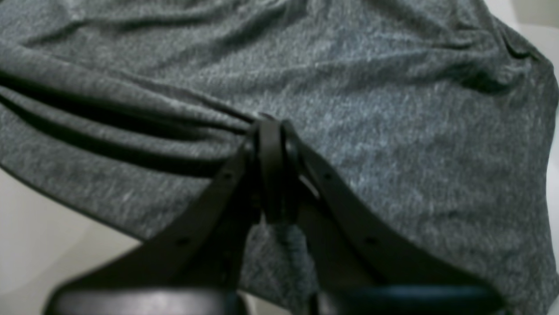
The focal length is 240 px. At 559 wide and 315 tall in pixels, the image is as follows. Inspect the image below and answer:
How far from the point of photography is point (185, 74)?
0.578ft

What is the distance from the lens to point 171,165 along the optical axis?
0.510 ft

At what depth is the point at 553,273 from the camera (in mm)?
145

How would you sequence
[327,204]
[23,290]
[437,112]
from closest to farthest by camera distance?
[327,204] < [23,290] < [437,112]

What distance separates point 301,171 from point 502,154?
0.17 metres

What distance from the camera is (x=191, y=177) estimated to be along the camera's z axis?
15.4 cm

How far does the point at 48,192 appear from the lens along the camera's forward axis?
15.1cm

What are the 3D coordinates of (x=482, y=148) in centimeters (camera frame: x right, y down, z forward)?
(14.7, -0.7, 17.3)

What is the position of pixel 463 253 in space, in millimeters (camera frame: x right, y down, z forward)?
(114, 59, 147)

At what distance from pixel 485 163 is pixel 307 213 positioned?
15.8cm

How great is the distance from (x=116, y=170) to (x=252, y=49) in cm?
12.9

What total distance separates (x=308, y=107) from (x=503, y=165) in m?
0.14

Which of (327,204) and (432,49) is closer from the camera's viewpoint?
(327,204)

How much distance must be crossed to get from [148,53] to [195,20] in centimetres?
4.6

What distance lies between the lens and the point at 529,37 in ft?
0.72

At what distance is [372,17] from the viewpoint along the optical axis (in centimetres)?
20.8

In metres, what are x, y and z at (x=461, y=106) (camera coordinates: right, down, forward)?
(0.141, -0.039, 0.185)

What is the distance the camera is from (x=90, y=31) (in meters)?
0.19

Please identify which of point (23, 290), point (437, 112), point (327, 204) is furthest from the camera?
point (437, 112)

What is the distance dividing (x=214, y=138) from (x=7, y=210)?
0.465ft

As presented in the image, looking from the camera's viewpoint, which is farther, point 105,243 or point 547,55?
point 547,55

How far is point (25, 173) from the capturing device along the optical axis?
0.501ft
